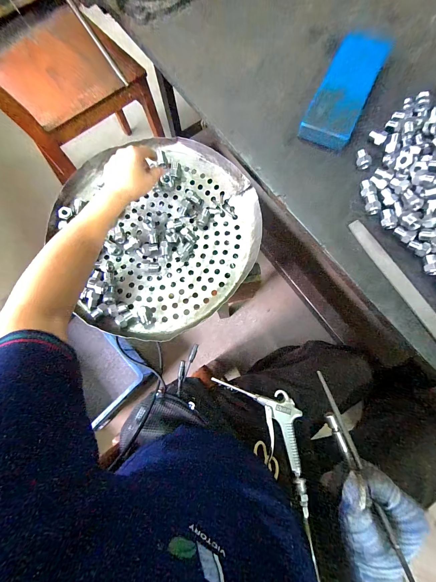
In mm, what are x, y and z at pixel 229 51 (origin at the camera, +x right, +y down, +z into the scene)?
(24, -500, 526)

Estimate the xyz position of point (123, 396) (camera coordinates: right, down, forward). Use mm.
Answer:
(-288, 320, 766)

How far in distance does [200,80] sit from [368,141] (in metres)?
0.363

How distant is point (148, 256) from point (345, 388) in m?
0.469

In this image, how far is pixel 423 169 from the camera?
1.282 ft

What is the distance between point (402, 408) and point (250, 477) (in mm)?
283

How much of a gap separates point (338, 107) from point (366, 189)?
16.0cm

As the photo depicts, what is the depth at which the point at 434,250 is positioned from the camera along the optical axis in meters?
0.391

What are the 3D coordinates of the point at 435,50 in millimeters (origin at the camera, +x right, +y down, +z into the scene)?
(447, -493, 517)

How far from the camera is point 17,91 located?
2.393 feet

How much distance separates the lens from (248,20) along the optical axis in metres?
0.531

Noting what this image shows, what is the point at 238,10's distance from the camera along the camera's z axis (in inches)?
21.39

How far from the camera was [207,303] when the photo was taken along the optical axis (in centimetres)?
44.2

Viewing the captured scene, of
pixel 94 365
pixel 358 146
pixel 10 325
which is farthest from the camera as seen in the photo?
pixel 94 365

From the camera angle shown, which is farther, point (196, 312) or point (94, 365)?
point (94, 365)

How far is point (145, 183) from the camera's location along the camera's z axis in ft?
1.369

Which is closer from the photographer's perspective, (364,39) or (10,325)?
(10,325)

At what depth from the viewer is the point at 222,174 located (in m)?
0.483

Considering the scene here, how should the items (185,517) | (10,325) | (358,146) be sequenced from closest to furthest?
(10,325) < (185,517) < (358,146)

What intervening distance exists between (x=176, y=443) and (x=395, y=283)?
435 millimetres

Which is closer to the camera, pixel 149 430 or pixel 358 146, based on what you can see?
pixel 149 430

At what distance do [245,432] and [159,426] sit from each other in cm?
15.1

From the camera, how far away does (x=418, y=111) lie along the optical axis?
0.452 meters
